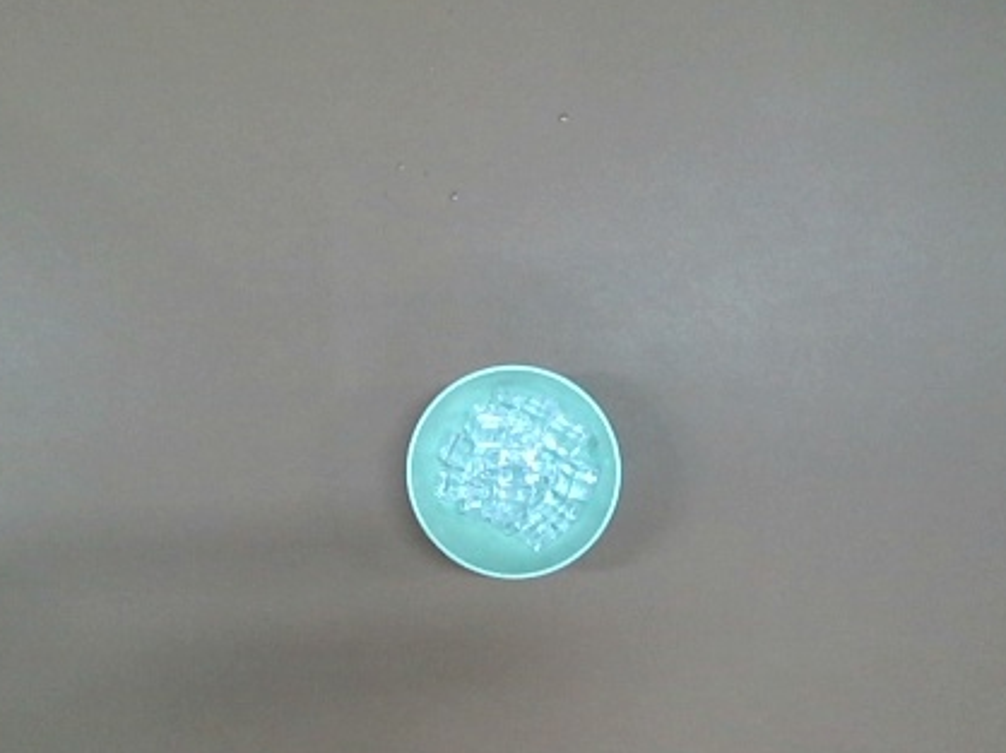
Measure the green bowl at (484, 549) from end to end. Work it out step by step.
Real size ≈ 13.7 cm
Opposite edges: (513, 366), (513, 578)
Size in the image = 578 - 366 = 212 px
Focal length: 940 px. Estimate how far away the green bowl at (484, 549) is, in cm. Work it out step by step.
Depth = focal length * real size / size in the image = 940 * 13.7 / 212 = 60.7 cm
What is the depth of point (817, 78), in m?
0.606
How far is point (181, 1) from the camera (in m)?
0.607
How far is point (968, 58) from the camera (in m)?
0.603
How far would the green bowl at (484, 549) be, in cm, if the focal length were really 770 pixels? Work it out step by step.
Depth = focal length * real size / size in the image = 770 * 13.7 / 212 = 49.8 cm
